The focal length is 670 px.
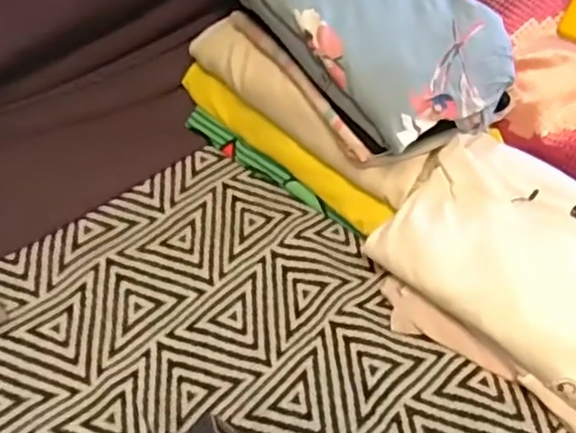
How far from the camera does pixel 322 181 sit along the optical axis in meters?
0.714

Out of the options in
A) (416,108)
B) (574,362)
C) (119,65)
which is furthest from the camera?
(119,65)

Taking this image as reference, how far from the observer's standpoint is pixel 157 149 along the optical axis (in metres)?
0.792

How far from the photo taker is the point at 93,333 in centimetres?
67.4

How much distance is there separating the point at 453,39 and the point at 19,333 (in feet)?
1.611

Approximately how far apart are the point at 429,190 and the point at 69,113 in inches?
15.43

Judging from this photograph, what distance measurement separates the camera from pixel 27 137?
73.2cm

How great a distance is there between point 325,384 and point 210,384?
0.107m

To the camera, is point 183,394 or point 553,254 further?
point 183,394

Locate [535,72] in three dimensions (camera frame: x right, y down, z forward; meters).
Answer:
(0.276, -0.161, 0.719)

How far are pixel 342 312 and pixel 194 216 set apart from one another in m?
0.207

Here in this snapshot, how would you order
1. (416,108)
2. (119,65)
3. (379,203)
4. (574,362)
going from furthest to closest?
1. (119,65)
2. (379,203)
3. (416,108)
4. (574,362)

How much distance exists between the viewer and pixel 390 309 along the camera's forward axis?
640mm

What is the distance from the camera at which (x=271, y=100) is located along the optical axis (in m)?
0.723

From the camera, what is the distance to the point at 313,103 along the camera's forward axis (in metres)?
0.661

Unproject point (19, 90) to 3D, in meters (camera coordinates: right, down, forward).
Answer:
(-0.269, -0.127, 0.723)

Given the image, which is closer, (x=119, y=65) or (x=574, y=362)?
(x=574, y=362)

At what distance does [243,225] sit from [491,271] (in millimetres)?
282

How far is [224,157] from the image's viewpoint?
80.9cm

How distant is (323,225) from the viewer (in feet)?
2.384

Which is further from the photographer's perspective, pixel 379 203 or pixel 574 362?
pixel 379 203

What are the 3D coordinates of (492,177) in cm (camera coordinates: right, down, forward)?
(19.9, -3.8, 63.2)

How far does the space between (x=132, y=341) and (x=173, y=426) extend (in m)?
0.097
